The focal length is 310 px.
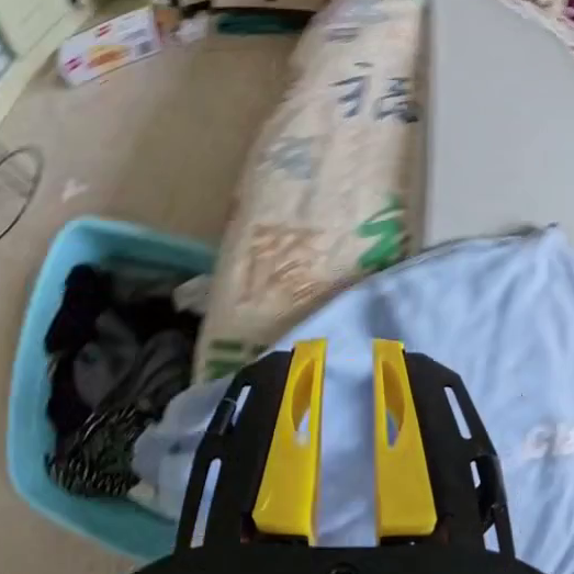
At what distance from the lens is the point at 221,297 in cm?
29.6

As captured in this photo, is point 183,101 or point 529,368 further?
point 183,101

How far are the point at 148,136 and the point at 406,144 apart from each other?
91.3 cm

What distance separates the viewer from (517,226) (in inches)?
11.19

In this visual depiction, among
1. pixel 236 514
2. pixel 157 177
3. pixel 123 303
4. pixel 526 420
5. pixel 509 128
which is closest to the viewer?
pixel 236 514

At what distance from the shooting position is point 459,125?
1.060 ft

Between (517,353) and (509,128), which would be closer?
(517,353)

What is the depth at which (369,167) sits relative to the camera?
1.054 feet

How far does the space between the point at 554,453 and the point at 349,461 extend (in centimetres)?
23.9

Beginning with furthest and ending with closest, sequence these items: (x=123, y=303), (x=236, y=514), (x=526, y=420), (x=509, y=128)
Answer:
(x=123, y=303)
(x=509, y=128)
(x=526, y=420)
(x=236, y=514)

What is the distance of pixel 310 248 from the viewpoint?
0.960ft

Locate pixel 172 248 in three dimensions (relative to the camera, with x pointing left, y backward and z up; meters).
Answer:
(0.214, -0.569, 0.075)

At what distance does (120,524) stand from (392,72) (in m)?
0.91

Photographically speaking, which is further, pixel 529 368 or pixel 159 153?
pixel 159 153

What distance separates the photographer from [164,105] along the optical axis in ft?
3.21

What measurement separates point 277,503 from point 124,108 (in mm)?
1318

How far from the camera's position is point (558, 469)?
0.21 m

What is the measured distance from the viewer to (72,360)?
0.54 m

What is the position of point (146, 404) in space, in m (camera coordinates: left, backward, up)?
(0.267, -0.522, -0.204)

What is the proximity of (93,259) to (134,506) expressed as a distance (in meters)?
0.54

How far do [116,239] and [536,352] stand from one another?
0.70m

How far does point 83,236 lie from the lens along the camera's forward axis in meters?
0.57

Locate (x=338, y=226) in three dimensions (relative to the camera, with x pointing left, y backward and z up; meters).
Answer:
(-0.049, -0.298, 0.059)
